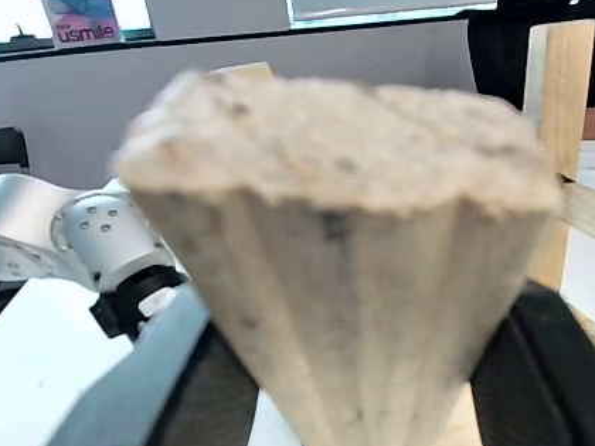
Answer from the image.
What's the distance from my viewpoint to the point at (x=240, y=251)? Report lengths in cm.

It's 5.7 cm away.

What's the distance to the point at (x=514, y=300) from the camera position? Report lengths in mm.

Depth: 65 mm.

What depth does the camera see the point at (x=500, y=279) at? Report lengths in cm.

Maybe 5.7 cm.

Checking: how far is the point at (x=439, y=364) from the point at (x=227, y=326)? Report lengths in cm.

The distance is about 3.6 cm.

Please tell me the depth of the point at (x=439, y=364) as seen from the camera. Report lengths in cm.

I'd say 7.0 cm.

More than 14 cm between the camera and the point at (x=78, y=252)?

Yes.

